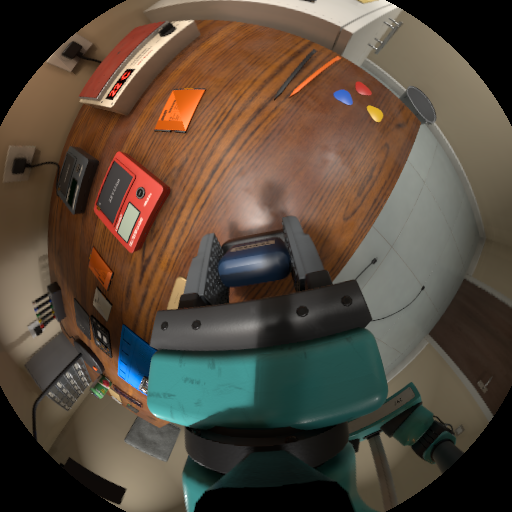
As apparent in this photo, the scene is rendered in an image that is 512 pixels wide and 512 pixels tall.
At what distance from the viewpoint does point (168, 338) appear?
63mm

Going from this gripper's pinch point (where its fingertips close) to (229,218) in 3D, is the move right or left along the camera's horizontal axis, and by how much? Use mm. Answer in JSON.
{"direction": "left", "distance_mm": 30}

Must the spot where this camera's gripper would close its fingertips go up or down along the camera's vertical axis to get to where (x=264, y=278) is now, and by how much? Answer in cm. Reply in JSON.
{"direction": "down", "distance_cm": 2.3}

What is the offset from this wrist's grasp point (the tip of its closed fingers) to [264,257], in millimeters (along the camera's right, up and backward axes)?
(7, -10, 28)

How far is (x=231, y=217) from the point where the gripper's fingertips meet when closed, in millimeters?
85

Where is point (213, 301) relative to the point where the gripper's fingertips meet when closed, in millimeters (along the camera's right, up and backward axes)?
(-22, -35, 38)

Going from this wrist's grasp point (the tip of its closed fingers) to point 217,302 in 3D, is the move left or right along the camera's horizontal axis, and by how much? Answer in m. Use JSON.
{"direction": "left", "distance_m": 0.021}

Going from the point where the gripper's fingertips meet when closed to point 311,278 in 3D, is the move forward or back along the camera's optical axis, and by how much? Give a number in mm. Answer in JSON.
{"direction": "back", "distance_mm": 56}

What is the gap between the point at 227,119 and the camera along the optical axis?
167mm

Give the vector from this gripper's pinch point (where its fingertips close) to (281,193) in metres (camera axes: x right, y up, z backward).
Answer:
(0.032, 0.064, -0.060)

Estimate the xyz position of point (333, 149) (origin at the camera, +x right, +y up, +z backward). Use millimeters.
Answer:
(95, 131, -170)

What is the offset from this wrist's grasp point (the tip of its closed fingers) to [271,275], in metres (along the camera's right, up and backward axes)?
(0.012, -0.021, 0.026)

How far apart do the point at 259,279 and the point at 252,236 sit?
0.052 metres

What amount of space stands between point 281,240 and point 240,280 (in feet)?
0.153

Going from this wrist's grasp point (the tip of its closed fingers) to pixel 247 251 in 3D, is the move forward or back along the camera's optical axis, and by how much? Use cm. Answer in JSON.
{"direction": "back", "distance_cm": 2.0}

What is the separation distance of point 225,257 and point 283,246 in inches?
1.50

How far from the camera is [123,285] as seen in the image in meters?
0.245

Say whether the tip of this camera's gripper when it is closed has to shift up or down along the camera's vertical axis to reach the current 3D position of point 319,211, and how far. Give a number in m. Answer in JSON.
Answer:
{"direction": "up", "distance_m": 0.044}

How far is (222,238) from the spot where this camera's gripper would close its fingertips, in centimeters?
8.9

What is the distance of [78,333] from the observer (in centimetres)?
33.7
